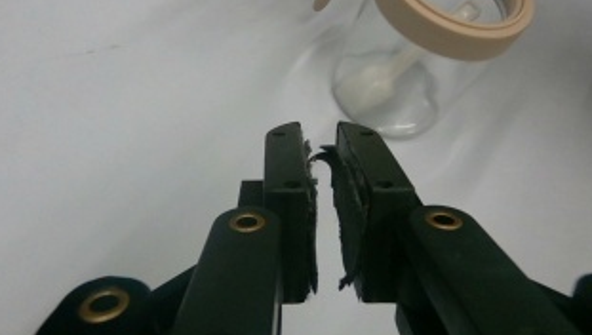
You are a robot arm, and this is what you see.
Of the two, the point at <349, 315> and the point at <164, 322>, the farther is the point at <349, 315>.
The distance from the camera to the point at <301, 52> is 28.6 cm.
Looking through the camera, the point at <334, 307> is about 21.0 cm away.
